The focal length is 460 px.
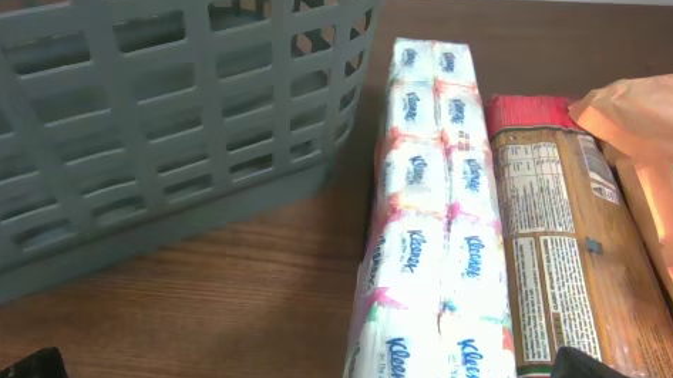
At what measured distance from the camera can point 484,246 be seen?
0.668 feet

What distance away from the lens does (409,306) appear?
17.7cm

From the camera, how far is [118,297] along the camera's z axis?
0.251 metres

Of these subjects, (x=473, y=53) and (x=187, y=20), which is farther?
(x=473, y=53)

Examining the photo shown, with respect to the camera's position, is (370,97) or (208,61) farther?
(370,97)

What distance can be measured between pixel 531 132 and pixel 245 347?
0.769 feet

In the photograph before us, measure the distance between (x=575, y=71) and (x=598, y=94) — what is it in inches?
6.02

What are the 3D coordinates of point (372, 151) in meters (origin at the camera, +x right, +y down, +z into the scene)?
(0.027, -0.028, 0.353)

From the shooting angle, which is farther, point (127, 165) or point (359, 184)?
point (359, 184)

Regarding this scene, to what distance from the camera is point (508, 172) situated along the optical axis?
0.299 metres

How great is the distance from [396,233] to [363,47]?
9.5 cm

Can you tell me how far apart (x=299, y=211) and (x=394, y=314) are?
0.143 metres

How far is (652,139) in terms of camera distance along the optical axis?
287mm

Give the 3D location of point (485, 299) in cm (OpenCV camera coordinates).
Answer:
(5.9, 4.4, 18.5)

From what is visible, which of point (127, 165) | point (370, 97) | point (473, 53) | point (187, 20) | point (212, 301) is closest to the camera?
point (187, 20)

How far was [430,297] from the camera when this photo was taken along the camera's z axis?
18.2 centimetres

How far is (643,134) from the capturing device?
0.955 feet

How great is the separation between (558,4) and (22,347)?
24.54 inches

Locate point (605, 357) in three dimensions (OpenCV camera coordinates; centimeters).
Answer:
(11.9, 7.5, 20.7)

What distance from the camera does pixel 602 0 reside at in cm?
57.6

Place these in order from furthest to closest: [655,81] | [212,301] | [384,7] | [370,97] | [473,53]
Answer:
[384,7]
[473,53]
[370,97]
[655,81]
[212,301]

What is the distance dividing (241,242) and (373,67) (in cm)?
23.8

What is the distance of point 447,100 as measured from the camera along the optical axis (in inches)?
10.89
